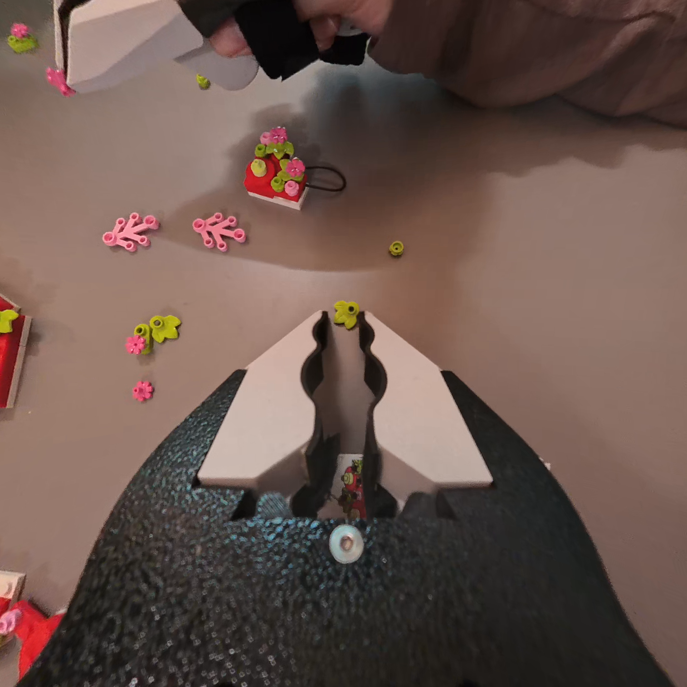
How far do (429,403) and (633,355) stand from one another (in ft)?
0.464

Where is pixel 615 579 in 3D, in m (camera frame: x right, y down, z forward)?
(0.122, 0.106, 0.130)

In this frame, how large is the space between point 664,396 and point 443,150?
0.177 metres

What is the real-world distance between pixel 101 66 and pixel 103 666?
17.9cm

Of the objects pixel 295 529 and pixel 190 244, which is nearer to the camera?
pixel 295 529

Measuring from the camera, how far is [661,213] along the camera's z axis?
163mm

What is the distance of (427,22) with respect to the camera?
12.7 cm

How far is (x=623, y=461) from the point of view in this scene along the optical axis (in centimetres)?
13.9

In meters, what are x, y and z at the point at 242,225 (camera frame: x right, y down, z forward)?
(-0.058, -0.068, 0.167)

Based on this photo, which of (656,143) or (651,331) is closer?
(651,331)

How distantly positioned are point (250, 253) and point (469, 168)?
0.138m

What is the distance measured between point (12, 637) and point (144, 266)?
0.180 meters

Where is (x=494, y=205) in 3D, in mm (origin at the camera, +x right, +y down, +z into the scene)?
(87, -80, 166)

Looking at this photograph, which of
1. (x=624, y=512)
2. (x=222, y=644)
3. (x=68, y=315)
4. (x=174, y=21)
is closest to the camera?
(x=222, y=644)

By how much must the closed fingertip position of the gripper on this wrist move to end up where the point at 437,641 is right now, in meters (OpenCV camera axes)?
(0.013, 0.056, -0.112)

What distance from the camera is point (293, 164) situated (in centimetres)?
15.2

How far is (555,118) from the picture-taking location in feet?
0.578

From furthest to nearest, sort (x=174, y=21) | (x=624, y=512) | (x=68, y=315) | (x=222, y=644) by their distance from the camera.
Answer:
(x=68, y=315) → (x=624, y=512) → (x=174, y=21) → (x=222, y=644)

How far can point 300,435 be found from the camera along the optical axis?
0.240ft

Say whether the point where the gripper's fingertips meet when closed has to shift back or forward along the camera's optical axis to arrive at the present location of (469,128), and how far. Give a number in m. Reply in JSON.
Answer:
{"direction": "forward", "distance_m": 0.024}

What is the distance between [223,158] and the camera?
0.573 feet

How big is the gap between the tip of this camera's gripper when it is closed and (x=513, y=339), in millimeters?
90

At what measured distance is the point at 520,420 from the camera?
144 mm

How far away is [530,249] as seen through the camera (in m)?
0.161

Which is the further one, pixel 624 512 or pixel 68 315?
pixel 68 315

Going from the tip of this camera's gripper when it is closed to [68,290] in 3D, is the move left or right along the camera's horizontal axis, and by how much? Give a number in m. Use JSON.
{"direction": "left", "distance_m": 0.153}

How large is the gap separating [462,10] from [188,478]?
0.679 feet
